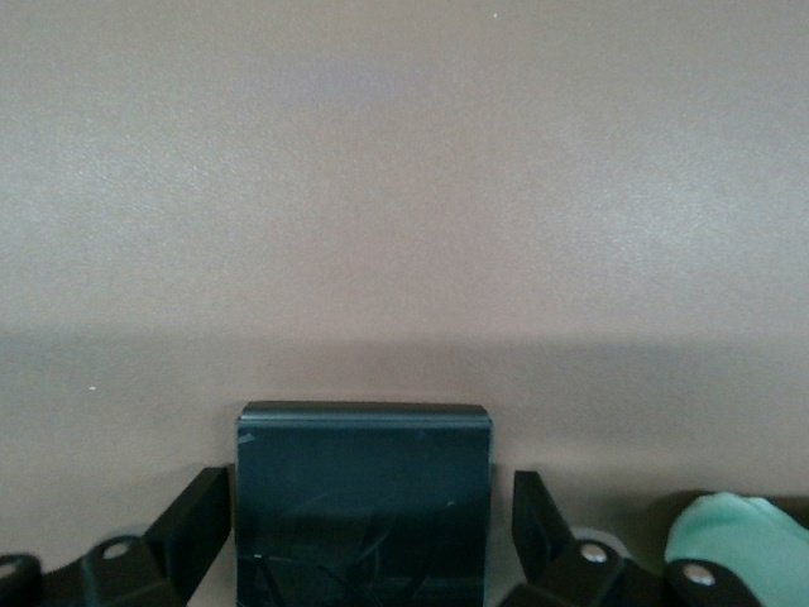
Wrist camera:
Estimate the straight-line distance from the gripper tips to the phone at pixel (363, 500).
2.7 centimetres
